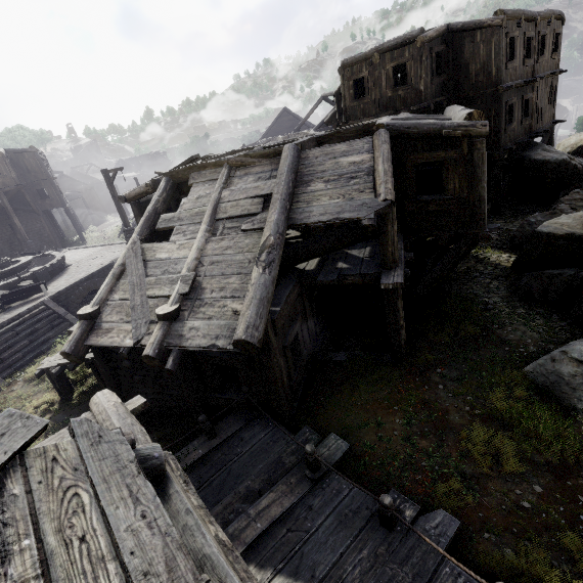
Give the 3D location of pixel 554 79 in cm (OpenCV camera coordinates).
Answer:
(1562, -1267, 1985)

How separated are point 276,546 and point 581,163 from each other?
20684 millimetres

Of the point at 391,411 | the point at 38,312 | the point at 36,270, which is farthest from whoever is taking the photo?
the point at 36,270

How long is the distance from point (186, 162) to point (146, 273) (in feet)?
18.0

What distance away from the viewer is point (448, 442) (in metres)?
6.81

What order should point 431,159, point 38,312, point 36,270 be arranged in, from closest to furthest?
point 431,159 → point 38,312 → point 36,270

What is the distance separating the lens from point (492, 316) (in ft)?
33.0

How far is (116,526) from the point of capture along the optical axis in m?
2.34

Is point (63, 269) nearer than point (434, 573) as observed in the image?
No

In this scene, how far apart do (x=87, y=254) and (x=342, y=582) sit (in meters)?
22.9

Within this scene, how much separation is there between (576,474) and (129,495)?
282 inches

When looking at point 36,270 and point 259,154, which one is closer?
point 259,154

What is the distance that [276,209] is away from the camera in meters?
7.66

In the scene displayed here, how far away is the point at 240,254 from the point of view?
25.2 ft

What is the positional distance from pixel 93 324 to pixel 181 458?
3901 millimetres

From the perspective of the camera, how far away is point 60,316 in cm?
1449

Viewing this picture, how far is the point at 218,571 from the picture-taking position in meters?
2.49

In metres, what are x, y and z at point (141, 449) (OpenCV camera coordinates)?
(-1.47, 1.54, 3.18)

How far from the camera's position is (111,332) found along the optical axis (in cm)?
757

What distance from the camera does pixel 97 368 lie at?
28.8ft

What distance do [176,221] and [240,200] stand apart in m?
2.12

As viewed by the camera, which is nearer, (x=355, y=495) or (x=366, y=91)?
(x=355, y=495)

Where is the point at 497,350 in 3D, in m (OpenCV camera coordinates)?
(5.35, 1.52, 8.83)
